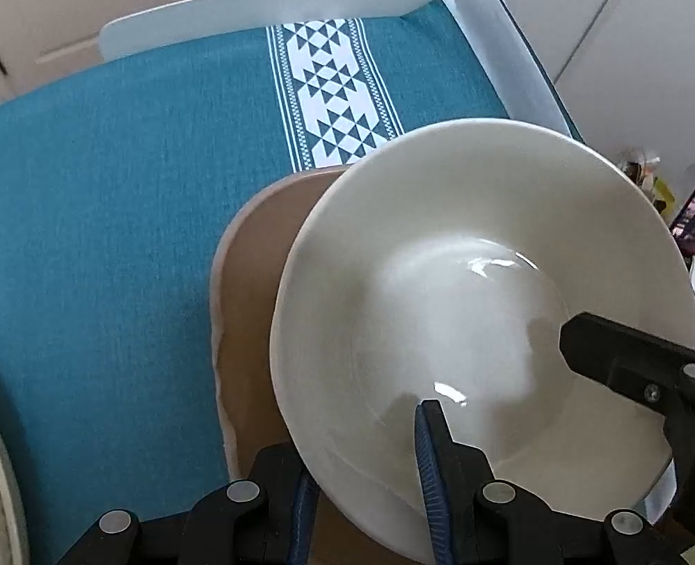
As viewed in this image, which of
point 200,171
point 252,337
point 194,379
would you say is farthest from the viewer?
point 200,171

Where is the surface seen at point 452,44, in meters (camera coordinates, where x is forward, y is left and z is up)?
(0.274, -0.075, 0.177)

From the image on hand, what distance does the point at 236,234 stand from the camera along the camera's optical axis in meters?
0.152

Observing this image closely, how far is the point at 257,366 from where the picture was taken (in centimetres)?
13.8

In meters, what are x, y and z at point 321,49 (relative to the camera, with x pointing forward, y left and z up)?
(0.281, 0.020, 0.172)

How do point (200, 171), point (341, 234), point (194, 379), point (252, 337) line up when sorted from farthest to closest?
point (200, 171) → point (194, 379) → point (252, 337) → point (341, 234)

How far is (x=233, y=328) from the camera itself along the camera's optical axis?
0.141m

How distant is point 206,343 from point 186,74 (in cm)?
19.7

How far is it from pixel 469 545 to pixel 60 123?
13.08 inches

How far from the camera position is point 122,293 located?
19.9 centimetres

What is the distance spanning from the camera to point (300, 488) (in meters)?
0.079

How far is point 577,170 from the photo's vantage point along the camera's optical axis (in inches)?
4.47

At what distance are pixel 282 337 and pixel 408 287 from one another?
5.5cm

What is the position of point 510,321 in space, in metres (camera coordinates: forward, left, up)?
(0.138, -0.056, -0.013)

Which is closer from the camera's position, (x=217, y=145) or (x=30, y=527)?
(x=30, y=527)

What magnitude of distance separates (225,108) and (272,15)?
8.8 cm

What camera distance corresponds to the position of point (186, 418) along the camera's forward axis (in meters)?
0.178

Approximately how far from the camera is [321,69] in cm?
27.6

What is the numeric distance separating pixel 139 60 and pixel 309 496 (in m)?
0.311

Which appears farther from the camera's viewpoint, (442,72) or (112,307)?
(442,72)

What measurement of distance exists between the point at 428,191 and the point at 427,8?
0.254 metres

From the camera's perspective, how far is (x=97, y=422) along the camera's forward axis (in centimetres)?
17.2

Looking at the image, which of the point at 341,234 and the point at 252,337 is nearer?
the point at 341,234
